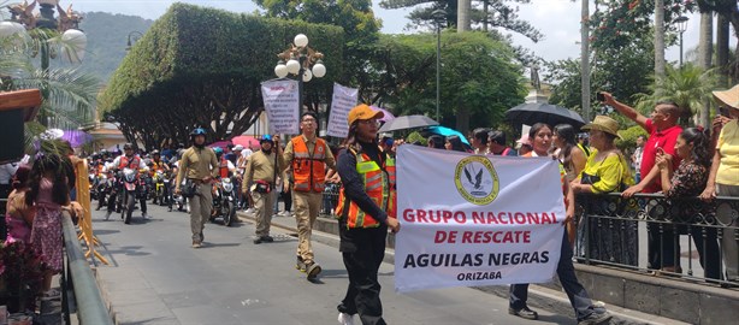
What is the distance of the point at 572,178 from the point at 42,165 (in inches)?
206

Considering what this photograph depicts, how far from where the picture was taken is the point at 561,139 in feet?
23.7

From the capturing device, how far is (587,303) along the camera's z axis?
5.25 metres

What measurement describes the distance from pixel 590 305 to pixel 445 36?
1148 inches

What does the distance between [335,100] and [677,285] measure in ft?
27.0

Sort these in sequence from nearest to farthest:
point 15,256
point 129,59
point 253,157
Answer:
point 15,256 → point 253,157 → point 129,59

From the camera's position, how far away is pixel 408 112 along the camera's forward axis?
33000 mm

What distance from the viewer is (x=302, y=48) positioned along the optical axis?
15.2 meters

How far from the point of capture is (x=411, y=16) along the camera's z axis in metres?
41.9

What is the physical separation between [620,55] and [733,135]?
115 ft

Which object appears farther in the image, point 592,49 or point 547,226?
point 592,49

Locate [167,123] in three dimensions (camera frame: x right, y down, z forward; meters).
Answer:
(-11.30, -2.19, 37.28)

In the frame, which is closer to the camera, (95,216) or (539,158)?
(539,158)

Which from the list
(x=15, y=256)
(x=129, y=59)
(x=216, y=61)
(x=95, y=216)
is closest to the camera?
(x=15, y=256)

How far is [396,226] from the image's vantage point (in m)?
4.61

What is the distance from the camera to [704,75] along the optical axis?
26.9 metres

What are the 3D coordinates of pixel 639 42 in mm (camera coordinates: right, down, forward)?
(15951, -7070, 39281)

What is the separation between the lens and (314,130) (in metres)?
7.98

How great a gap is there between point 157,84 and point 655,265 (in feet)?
89.8

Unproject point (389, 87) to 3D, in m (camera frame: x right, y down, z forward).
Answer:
(1.03, -3.91, 34.62)

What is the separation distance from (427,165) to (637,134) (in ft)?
65.2

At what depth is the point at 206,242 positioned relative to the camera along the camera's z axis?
10836mm

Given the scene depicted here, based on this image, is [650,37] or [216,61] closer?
[216,61]
